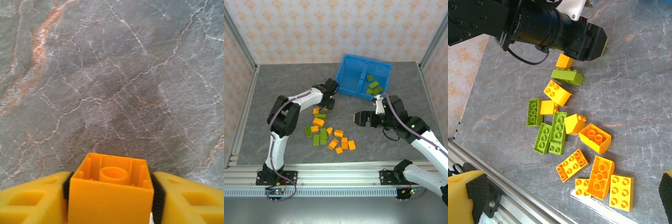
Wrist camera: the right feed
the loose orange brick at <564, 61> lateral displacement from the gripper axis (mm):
left by 20
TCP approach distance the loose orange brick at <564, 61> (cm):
34.7
